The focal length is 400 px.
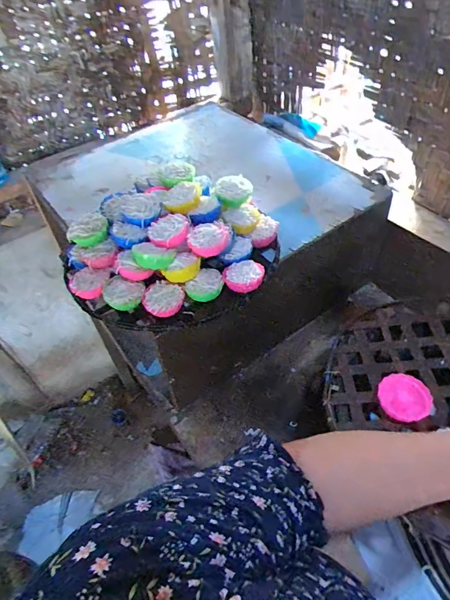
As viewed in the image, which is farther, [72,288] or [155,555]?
[72,288]

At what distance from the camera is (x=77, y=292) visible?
1.985 ft

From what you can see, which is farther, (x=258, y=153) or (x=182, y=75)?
(x=182, y=75)

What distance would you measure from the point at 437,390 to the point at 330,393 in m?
0.14

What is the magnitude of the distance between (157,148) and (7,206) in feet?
1.62

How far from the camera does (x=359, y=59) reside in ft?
3.10

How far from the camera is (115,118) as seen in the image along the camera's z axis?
1195 mm

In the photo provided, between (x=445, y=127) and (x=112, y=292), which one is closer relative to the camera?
(x=112, y=292)

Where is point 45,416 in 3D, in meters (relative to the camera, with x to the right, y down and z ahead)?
(-0.672, 0.435, 1.499)

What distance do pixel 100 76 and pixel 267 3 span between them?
487mm

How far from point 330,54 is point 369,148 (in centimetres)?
26.2

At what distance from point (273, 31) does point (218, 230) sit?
0.84 m

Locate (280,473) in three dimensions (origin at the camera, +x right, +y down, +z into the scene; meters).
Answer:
(0.045, 0.140, 0.322)

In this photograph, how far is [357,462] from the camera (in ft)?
1.16

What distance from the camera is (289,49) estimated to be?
1.11 meters

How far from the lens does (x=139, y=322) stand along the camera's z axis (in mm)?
593

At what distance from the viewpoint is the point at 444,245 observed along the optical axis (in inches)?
33.55

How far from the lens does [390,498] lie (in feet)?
1.10

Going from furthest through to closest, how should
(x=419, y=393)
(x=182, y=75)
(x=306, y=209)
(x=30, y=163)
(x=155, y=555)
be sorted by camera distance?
(x=182, y=75), (x=30, y=163), (x=306, y=209), (x=419, y=393), (x=155, y=555)

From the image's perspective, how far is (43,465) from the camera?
138.5 cm

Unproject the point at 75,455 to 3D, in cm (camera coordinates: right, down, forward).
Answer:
(-53.6, 56.1, 144.0)

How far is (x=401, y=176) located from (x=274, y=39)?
1.713 feet

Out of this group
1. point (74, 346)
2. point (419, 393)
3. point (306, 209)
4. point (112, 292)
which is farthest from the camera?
point (74, 346)
